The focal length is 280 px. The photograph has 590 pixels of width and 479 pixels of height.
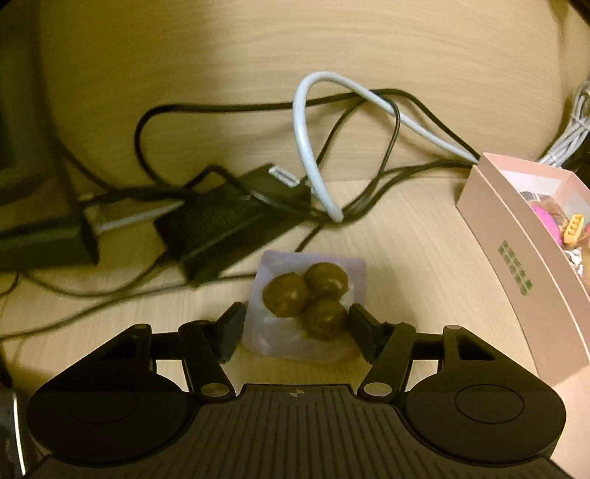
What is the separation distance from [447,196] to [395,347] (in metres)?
0.230

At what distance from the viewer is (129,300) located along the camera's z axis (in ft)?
0.584

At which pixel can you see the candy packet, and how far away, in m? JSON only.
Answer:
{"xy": [306, 306], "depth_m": 0.160}

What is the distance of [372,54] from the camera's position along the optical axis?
179 mm

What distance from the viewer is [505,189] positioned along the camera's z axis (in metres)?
0.171

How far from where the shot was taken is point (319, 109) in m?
0.213

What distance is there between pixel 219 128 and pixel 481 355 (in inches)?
9.03

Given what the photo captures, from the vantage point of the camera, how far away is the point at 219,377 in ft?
0.221

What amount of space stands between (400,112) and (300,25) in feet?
0.364

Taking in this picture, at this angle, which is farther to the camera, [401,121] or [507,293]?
[401,121]

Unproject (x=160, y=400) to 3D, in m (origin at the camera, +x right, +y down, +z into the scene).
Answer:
(-0.032, 0.037, 0.053)

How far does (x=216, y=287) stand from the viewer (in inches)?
7.38

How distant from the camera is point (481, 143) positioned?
247 millimetres

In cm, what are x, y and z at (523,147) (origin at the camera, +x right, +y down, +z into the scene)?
(29.5, -12.6, 25.1)

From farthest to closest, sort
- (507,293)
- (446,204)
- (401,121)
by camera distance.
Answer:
(446,204) > (401,121) > (507,293)

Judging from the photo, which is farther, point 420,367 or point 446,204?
point 446,204

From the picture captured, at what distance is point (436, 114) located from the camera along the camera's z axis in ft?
0.726

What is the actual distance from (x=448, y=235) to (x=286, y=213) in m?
0.143
